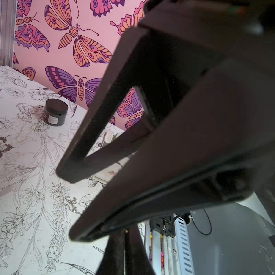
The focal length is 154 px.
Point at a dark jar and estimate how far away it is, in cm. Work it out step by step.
Location: (55, 111)
Edge pixels: (52, 126), (58, 99)
Size in pixels = √((58 − 52)² + (126 − 99)²) = 28 px
Real size ≈ 8.6 cm
Depth = focal length × real size ÷ size in pixels = 154 × 8.6 ÷ 28 = 47.3 cm
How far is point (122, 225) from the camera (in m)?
0.070
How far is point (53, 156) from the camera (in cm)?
41.9
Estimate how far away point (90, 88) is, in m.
0.681
